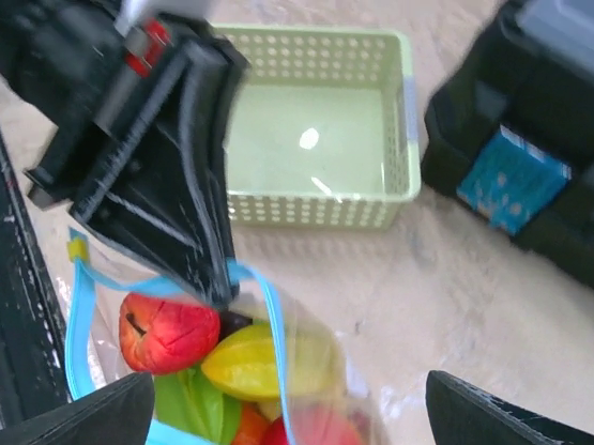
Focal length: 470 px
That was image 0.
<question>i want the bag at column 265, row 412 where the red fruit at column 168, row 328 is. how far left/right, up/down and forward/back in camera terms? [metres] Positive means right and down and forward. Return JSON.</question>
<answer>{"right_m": -0.060, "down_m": -0.068, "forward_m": -0.044}</answer>
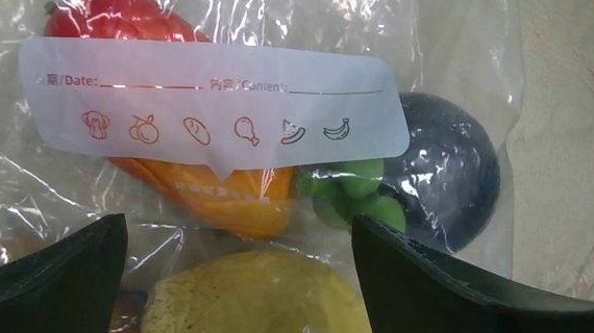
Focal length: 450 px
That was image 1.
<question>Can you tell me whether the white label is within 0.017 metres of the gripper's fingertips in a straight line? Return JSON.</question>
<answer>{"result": false}</answer>
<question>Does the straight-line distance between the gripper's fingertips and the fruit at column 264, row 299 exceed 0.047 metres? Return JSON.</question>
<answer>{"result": false}</answer>
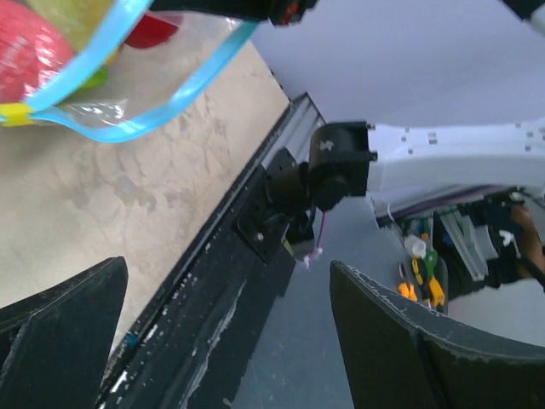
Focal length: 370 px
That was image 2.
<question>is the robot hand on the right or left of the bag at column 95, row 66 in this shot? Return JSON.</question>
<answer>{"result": "right"}</answer>
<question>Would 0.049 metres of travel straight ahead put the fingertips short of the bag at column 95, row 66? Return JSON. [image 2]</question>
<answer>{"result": true}</answer>
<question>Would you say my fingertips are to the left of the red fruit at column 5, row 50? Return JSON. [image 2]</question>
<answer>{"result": false}</answer>
